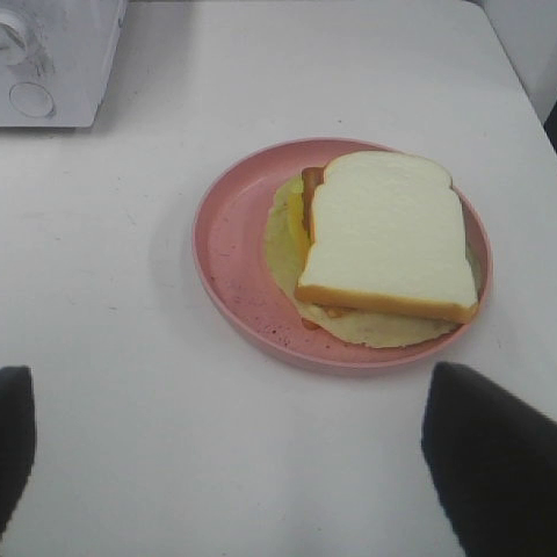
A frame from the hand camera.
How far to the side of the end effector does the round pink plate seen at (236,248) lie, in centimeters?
1.2 right
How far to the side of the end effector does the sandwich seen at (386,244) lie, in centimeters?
10.9 right
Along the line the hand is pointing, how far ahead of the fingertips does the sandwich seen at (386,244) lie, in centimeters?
25.7
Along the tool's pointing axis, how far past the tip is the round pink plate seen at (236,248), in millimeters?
315
